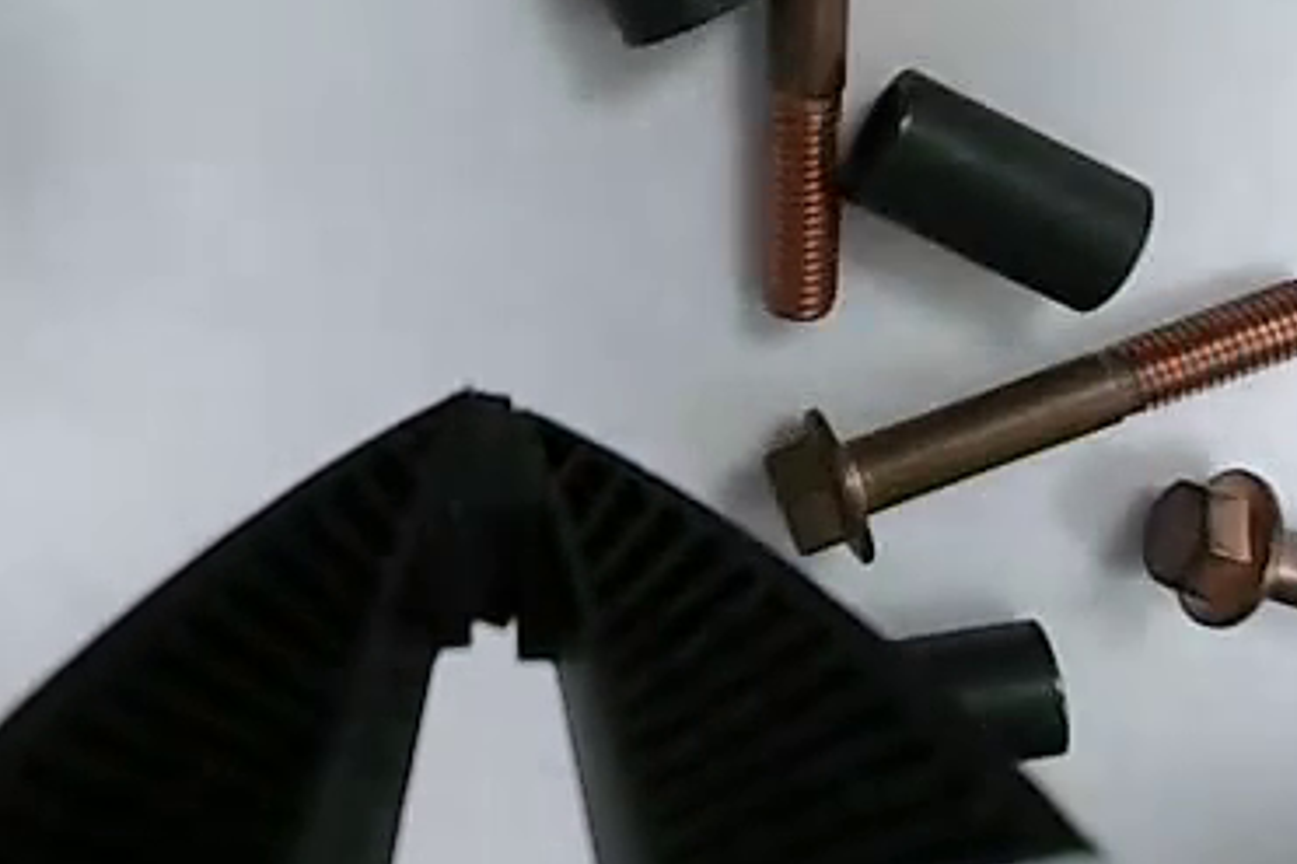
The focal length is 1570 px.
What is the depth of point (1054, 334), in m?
0.209
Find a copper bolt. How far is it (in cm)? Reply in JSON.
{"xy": [830, 484], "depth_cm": 19.7}
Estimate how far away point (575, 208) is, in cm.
20.6
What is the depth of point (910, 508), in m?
0.214
